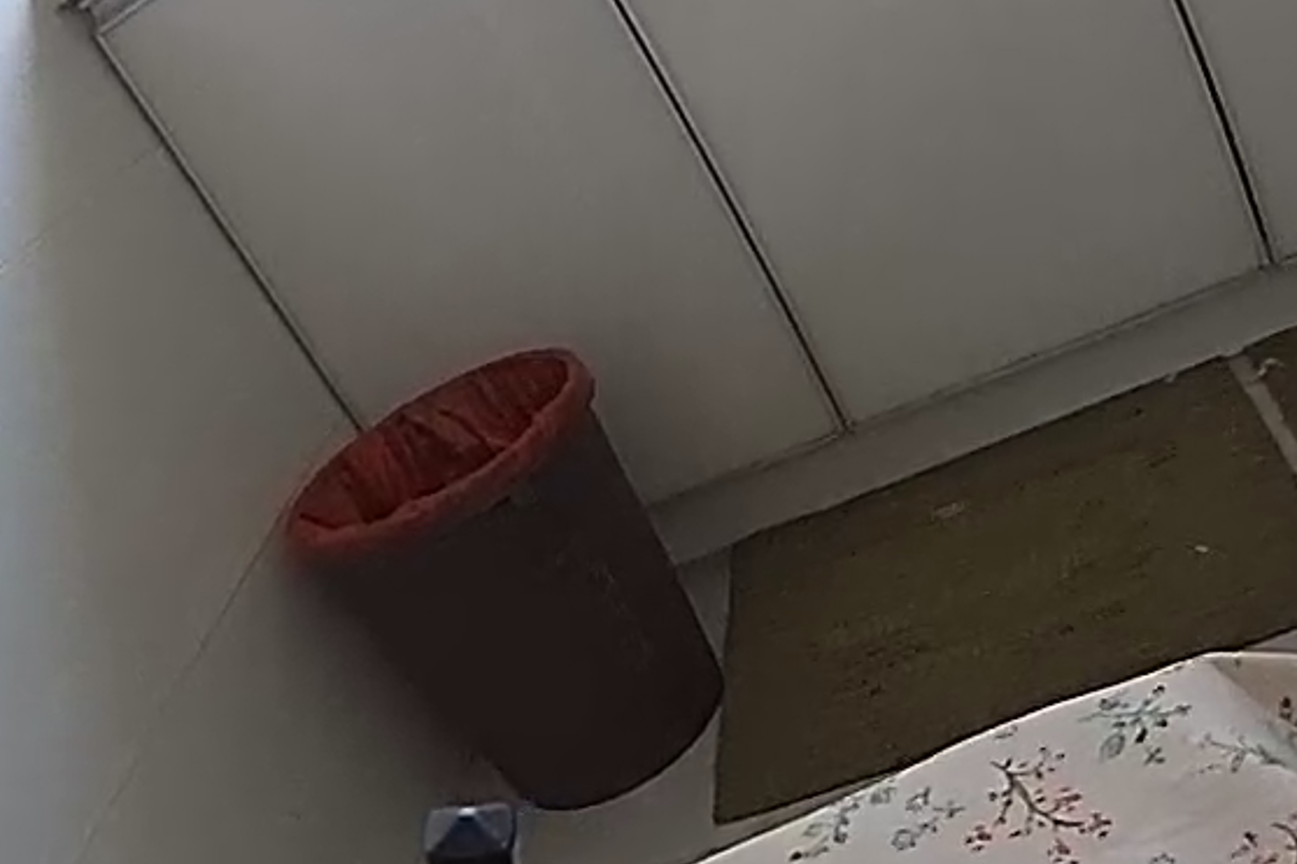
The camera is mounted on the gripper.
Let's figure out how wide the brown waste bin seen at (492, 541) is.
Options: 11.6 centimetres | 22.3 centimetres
22.3 centimetres
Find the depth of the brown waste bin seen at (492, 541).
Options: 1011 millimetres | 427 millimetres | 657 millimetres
1011 millimetres
